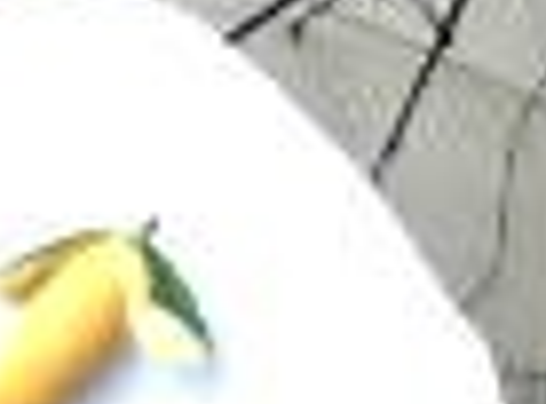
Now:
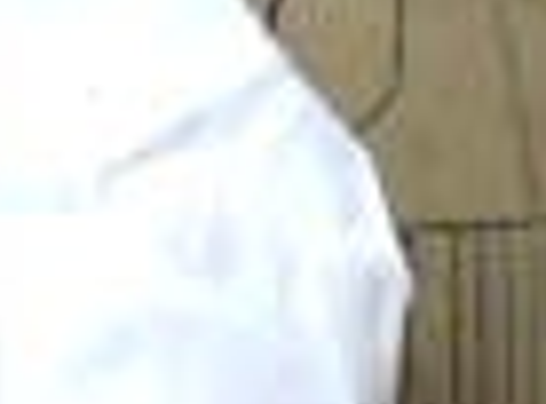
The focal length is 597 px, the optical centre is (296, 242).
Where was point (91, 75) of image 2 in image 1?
[316, 309]
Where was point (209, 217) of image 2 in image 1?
out of view
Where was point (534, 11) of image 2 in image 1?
out of view
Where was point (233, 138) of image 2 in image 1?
[406, 351]
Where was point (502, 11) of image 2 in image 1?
out of view
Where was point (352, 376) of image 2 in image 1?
out of view
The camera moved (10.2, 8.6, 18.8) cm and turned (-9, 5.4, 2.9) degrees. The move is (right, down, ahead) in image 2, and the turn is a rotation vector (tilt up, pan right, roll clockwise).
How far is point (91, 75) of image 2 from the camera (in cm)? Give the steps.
Match in image 1: (316, 309)
Lens distortion: too large to triangulate
Depth by eye ≈ 37.5 cm
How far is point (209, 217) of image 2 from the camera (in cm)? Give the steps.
Match in image 1: out of view, so can't triangulate
Depth by eye ≈ 39.5 cm
